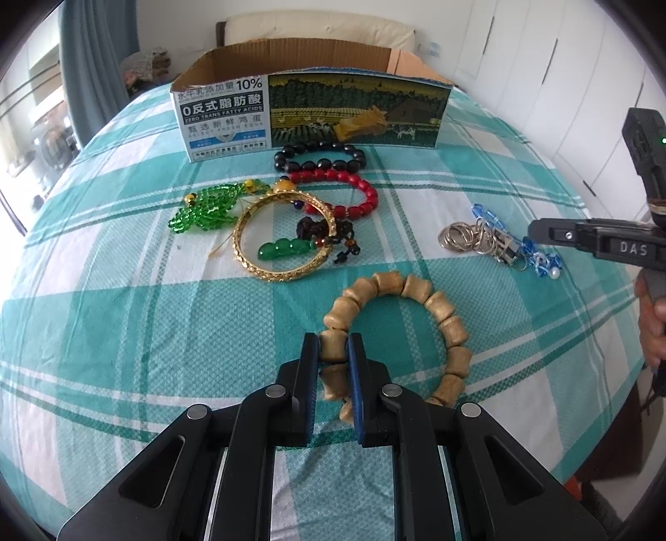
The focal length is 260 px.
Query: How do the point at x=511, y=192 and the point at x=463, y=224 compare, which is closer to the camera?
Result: point at x=463, y=224
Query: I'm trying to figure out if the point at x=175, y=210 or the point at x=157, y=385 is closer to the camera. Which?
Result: point at x=157, y=385
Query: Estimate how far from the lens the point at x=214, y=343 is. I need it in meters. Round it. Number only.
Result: 0.13
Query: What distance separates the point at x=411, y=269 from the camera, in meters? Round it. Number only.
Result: 0.16
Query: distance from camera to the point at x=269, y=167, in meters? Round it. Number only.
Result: 0.21
